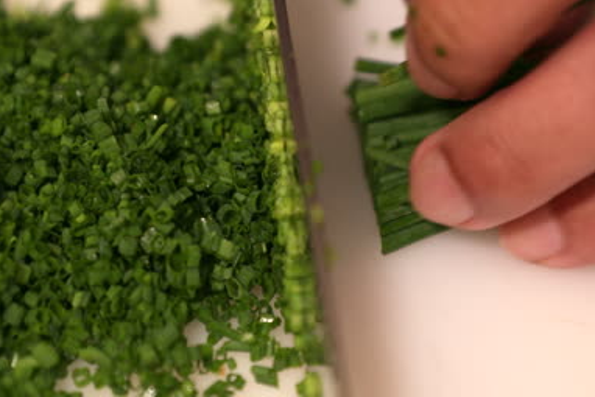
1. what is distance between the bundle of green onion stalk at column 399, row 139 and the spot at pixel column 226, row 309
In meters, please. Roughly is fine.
I get 0.04 m.
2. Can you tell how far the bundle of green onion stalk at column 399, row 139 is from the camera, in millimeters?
About 174 mm.
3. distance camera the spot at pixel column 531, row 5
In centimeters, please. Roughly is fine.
It's roughly 14 cm from the lens.
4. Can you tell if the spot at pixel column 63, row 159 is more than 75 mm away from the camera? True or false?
true
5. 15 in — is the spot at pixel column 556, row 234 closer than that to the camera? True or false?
true
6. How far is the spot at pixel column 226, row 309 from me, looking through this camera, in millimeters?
It's 167 mm away.
